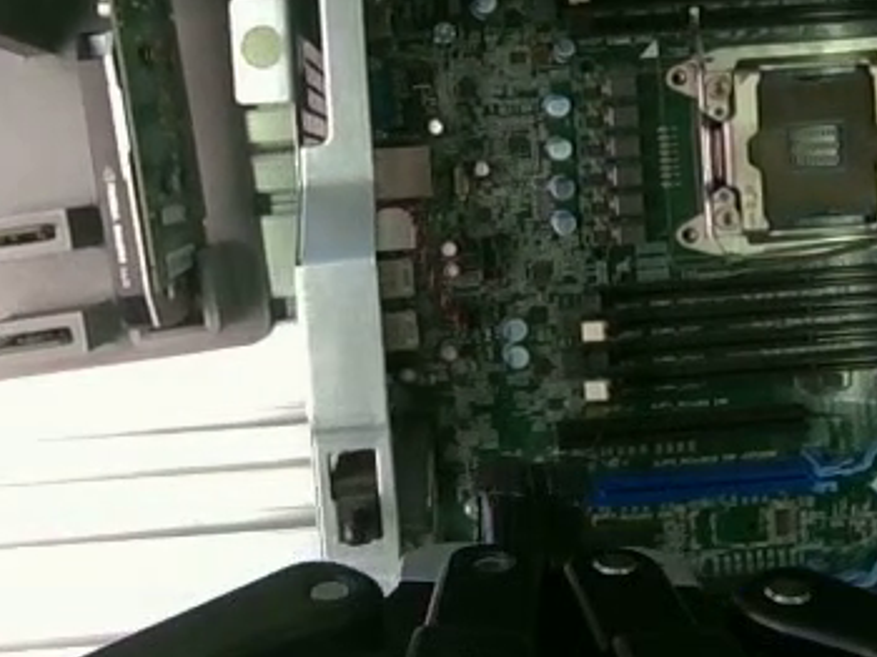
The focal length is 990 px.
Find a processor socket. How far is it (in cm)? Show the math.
Pixel: (813, 129)
Endpoints: (806, 44), (819, 246)
Size in pixels = sqrt((819 - 806)^2 + (246 - 44)^2) = 202 px
Real size: about 7.3 cm
Distance = focal length * real size / size in pixels = 990 * 7.3 / 202 = 35.8 cm
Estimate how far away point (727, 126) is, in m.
0.350
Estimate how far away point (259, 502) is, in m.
0.371
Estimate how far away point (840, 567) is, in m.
0.357
